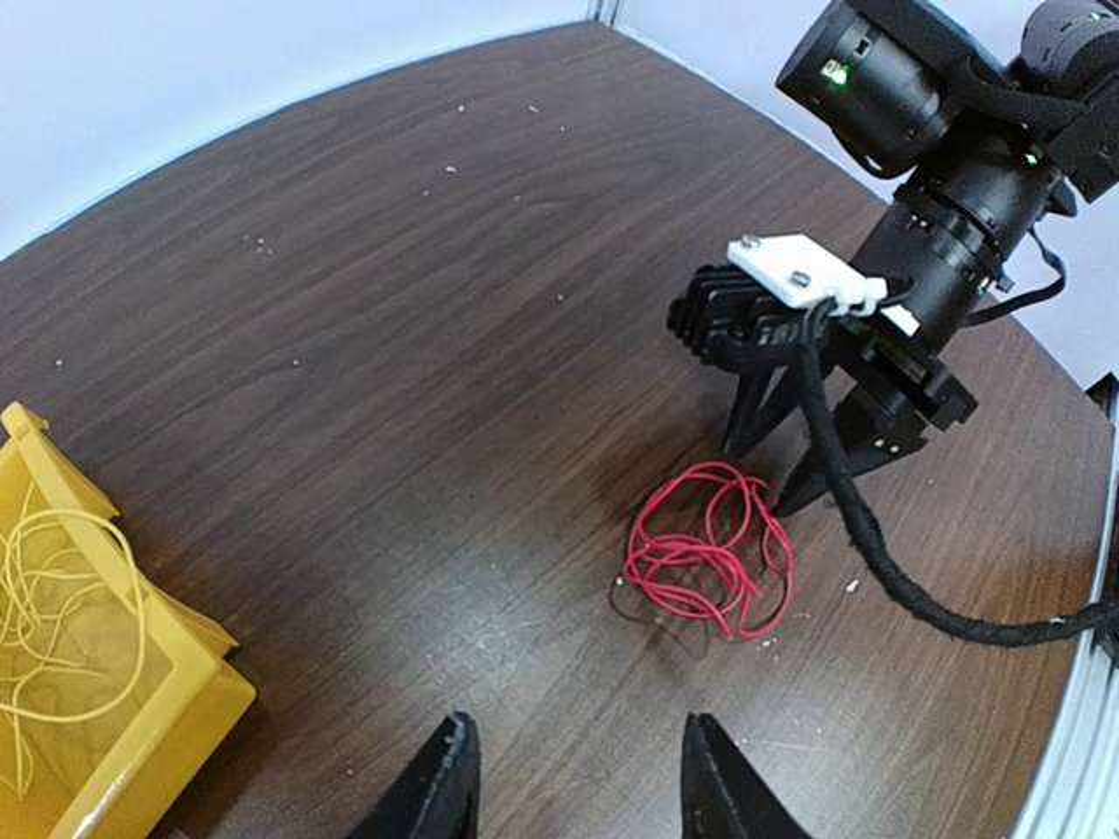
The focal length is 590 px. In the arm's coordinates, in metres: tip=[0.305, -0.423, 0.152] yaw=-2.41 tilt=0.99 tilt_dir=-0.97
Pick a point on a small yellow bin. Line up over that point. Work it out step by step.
Small yellow bin: pixel (111, 773)
Where the gripper would land: (512, 754)
Offset right in the picture ≈ -0.122 m
Offset up in the picture ≈ -0.027 m
Picture right, in the arm's axes = (cos(yaw), sin(yaw)) = (cos(-2.41), sin(-2.41)) = (-0.744, -0.668)
Picture up, in the arm's axes = (-sin(yaw), cos(yaw)) = (0.668, -0.744)
Move = offset right · picture right + offset up · picture up = -0.122 · (-0.744, -0.668) + (-0.027) · (0.668, -0.744) = (0.073, 0.102) m
Goal = tip + move = (0.305, -0.423) + (0.073, 0.102) = (0.378, -0.321) m
Distance to move = √(0.073² + 0.102²) = 0.125 m
Lined up before the move (within 0.02 m)? 0.125 ≥ 0.02, so no
